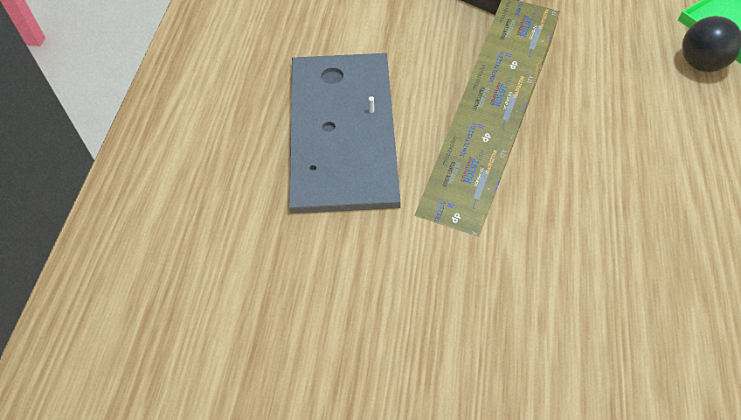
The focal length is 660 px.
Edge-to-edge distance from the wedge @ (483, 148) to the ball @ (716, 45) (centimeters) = 9.9
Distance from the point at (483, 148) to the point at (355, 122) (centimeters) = 9.8
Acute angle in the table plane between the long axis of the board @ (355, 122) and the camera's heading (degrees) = 2
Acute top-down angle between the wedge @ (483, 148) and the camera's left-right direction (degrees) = 68
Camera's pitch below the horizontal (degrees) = 57
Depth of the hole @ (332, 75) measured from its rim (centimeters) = 0.4
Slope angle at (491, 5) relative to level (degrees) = 90
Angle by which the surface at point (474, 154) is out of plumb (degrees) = 81
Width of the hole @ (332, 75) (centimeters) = 1.8
